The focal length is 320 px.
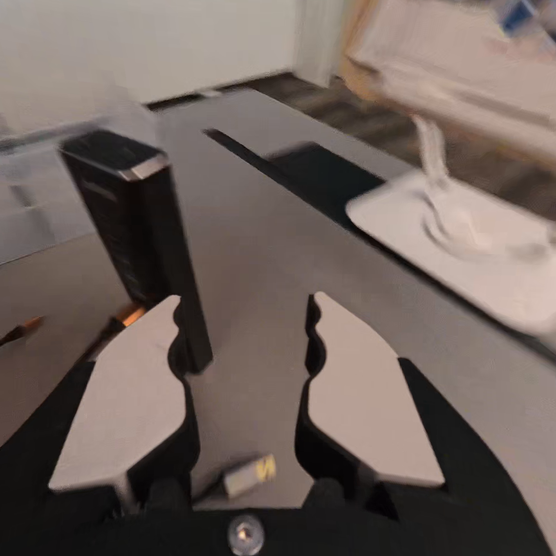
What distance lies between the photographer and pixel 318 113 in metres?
2.677

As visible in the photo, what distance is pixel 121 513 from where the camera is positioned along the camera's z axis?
56 mm

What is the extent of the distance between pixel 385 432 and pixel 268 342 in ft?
0.646

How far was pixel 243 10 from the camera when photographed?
2.758m

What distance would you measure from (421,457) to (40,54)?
2.918 metres

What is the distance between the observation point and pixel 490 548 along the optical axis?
0.050 meters

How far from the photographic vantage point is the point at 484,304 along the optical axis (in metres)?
0.298

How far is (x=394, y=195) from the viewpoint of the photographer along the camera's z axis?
424 millimetres

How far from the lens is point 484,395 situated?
0.239 m

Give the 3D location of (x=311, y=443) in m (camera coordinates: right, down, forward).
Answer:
(0.007, 0.037, 0.068)

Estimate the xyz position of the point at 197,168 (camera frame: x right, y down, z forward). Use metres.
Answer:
(-0.120, -0.154, 0.468)

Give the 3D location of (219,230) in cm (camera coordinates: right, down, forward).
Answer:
(-7.0, -5.2, 36.9)

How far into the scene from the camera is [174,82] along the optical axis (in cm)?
268.0

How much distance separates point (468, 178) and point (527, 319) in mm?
1962

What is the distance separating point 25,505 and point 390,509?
0.067 metres

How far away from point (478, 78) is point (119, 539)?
0.308 metres

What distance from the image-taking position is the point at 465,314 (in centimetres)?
29.5
